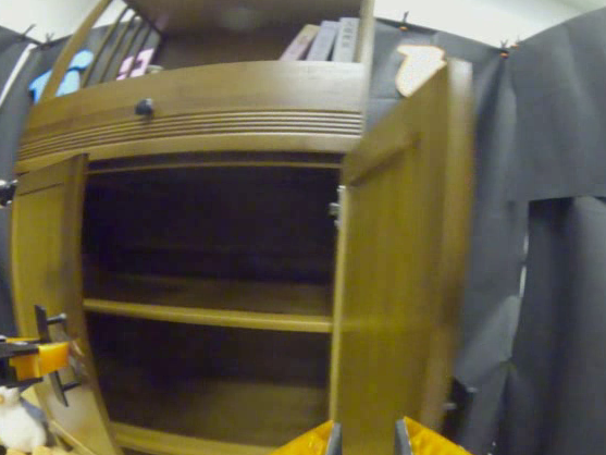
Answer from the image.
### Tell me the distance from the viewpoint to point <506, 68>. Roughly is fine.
roughly 105 centimeters

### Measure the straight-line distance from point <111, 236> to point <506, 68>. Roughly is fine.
roughly 142 centimeters

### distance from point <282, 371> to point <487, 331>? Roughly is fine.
roughly 72 centimeters

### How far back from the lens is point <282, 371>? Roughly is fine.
roughly 71 centimeters

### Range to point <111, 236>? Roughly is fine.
roughly 71 centimeters

